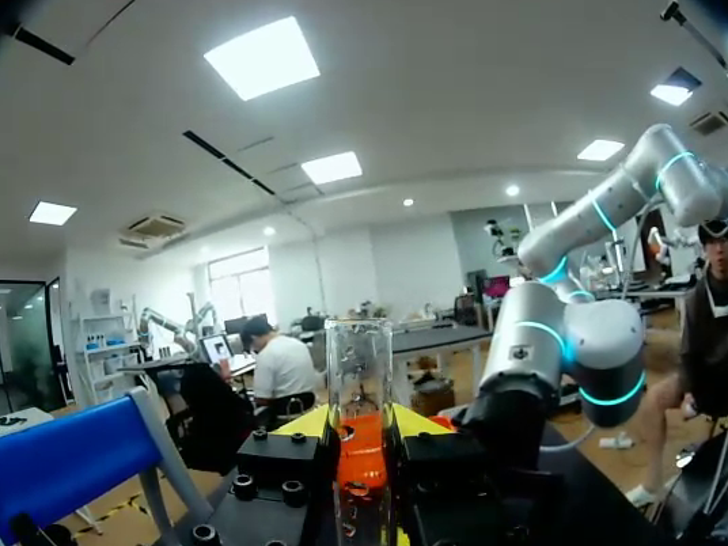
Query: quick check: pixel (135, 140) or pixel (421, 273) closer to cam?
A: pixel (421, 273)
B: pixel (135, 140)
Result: B
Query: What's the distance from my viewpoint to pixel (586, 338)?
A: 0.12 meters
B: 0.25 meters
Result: B
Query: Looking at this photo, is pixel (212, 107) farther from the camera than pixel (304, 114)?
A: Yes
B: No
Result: B
